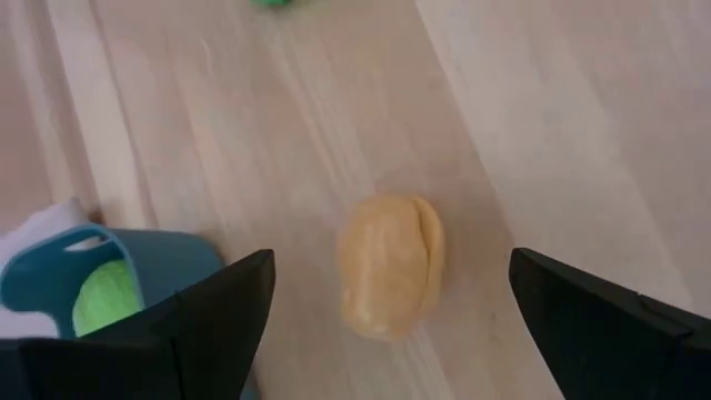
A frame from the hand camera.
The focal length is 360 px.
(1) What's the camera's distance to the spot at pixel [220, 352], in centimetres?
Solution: 7.3 cm
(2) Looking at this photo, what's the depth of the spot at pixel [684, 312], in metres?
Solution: 0.065 m
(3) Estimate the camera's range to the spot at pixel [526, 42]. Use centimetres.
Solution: 14.3 cm
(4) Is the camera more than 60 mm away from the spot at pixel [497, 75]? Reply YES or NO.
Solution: YES
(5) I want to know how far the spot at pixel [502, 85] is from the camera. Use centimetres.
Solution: 14.6 cm
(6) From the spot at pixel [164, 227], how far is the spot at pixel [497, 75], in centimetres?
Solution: 19.9 cm
